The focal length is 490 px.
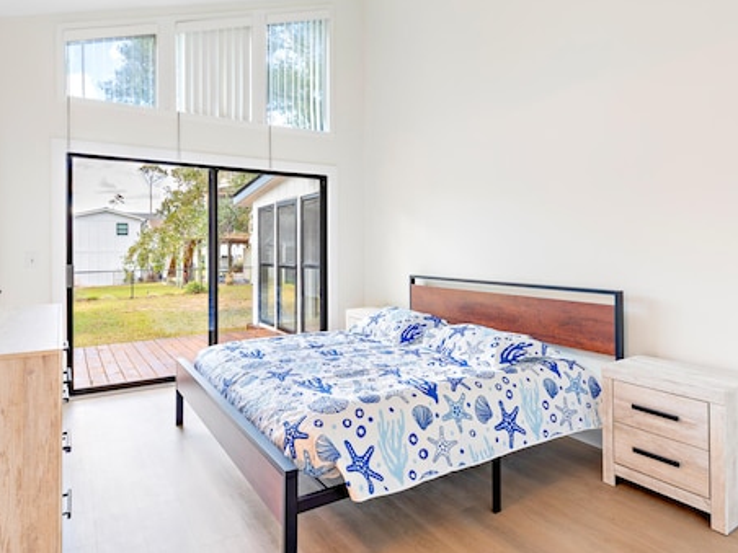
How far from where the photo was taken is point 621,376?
2.65 meters

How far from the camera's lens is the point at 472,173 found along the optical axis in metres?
4.06

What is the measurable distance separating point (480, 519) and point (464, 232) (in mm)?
2371

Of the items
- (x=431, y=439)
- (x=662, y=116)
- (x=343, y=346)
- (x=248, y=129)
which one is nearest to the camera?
(x=431, y=439)

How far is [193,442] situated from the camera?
321 cm

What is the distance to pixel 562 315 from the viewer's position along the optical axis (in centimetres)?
329

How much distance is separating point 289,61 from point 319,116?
63 cm

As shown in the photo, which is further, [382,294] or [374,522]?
[382,294]

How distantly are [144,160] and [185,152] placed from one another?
1.18 feet

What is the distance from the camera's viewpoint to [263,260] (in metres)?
5.23

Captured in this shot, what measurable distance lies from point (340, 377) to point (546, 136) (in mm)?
2217

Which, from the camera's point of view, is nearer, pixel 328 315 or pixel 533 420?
pixel 533 420

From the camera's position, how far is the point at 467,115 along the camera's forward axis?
4.08m

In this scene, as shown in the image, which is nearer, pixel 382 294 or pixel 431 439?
pixel 431 439

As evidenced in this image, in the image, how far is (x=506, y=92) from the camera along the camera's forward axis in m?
3.71

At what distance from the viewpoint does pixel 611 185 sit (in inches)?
121

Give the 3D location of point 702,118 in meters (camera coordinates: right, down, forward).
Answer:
(1.80, -0.86, 2.62)

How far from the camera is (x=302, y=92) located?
512 cm

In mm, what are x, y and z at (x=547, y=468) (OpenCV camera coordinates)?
(1053, 1130, 2944)

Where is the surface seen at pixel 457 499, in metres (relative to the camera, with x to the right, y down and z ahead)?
(0.45, 1.14, 2.56)

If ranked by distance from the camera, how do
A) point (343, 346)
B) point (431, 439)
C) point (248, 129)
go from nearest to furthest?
1. point (431, 439)
2. point (343, 346)
3. point (248, 129)

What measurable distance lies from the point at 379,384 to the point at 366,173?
331cm

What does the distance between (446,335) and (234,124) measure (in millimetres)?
2926
